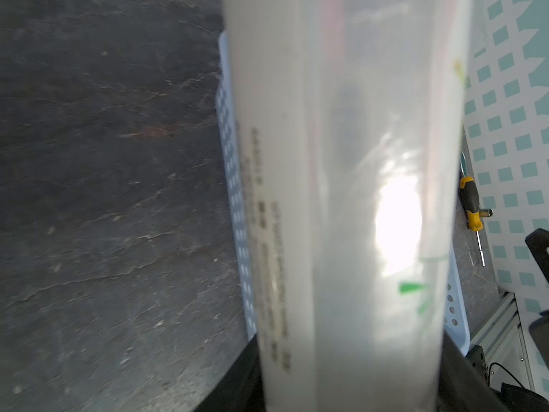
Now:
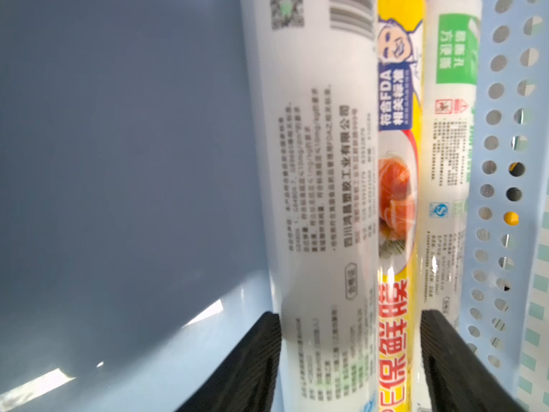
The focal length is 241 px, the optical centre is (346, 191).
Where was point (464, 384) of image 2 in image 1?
on the gripper
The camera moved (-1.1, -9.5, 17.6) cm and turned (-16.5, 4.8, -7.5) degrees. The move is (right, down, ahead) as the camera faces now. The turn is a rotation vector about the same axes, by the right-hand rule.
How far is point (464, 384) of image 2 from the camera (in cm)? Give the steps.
Same point in image 1: it moves with the camera, so can't triangulate
Estimated depth ≈ 6.4 cm
